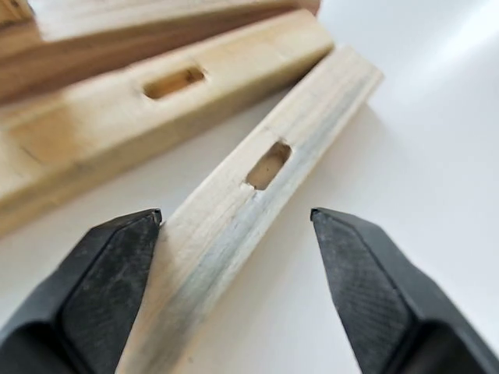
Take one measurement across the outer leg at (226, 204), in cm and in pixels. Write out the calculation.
Physical size: about 3.4 cm
Edge pixels: (198, 185), (265, 231)
Size in pixels = sqrt((265 - 198)^2 + (231 - 185)^2) = 81 px
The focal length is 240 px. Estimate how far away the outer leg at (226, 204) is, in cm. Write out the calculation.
Distance from the camera = focal length * physical size / size in pixels = 240 * 3.4 / 81 = 10.1 cm
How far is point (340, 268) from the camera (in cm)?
7.7
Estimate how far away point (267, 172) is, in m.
0.111
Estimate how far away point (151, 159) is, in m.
0.112
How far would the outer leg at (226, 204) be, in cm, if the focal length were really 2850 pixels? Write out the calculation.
Distance from the camera = focal length * physical size / size in pixels = 2850 * 3.4 / 81 = 119.6 cm
